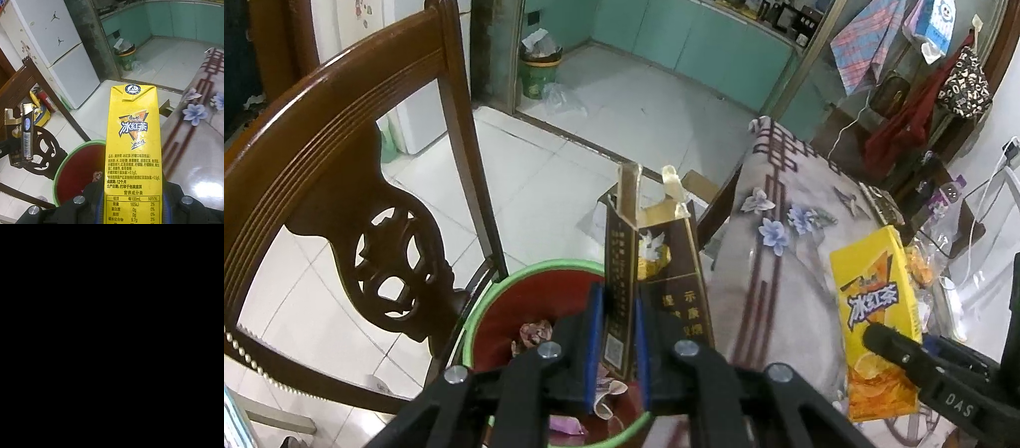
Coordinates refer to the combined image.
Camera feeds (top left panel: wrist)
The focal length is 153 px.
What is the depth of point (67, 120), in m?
0.545
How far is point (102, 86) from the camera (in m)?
1.806
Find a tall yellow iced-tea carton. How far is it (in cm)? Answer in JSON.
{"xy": [133, 165], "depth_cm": 9.2}
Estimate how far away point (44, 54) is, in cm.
106.6
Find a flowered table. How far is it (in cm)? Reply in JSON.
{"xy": [218, 160], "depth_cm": 26.0}
